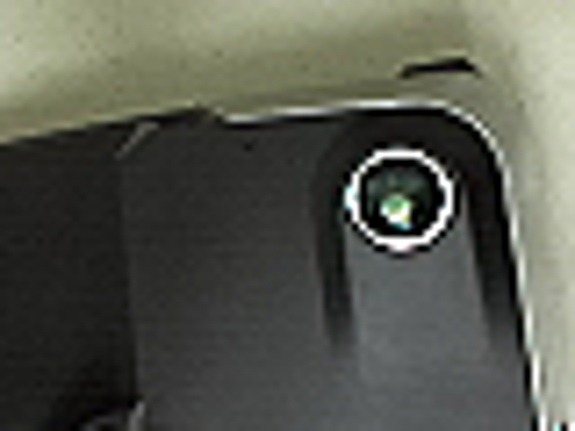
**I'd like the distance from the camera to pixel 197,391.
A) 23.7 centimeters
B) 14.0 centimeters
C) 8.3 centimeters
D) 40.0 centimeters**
D

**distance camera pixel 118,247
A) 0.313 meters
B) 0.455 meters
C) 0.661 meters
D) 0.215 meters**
B

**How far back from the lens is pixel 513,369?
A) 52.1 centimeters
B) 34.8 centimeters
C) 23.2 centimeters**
B

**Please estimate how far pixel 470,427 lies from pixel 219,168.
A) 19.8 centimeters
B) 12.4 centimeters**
A

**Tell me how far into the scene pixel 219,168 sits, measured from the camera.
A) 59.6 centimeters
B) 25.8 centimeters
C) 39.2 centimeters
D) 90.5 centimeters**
C

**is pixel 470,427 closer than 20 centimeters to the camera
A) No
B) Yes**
A

